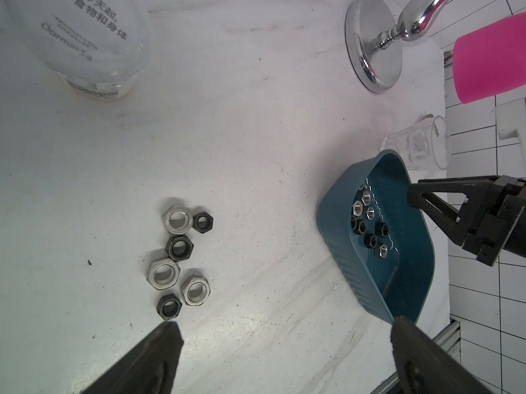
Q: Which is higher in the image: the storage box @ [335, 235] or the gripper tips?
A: the storage box @ [335, 235]
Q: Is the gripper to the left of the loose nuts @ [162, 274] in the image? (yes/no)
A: no
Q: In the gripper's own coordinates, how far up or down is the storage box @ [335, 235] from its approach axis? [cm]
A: 7.6 centimetres down
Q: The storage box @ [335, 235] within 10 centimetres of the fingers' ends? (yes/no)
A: no
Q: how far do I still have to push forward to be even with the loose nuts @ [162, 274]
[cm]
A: 9.0 centimetres
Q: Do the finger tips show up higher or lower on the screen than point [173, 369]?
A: higher
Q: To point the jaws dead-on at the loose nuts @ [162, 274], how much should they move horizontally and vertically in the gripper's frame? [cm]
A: 10.5 centimetres left / 5.8 centimetres down
